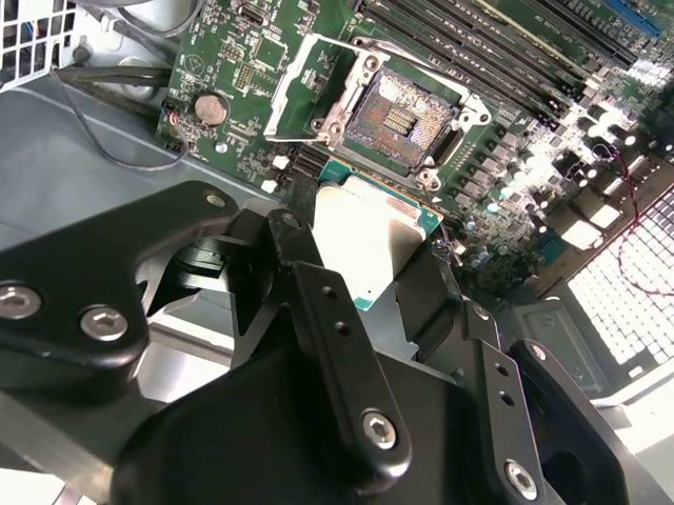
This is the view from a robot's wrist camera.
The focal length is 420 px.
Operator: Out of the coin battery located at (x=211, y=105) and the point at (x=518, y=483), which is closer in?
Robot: The point at (x=518, y=483)
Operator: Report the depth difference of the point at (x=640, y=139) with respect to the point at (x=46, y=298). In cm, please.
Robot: 20.8 cm
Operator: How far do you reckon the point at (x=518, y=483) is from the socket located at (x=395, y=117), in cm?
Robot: 23.8 cm
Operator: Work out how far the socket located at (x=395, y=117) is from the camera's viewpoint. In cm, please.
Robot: 27.1 cm
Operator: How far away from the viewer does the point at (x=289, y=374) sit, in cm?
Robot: 7.6 cm
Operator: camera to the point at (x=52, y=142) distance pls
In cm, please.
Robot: 24.2 cm
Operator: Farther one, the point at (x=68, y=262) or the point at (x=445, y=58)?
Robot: The point at (x=445, y=58)
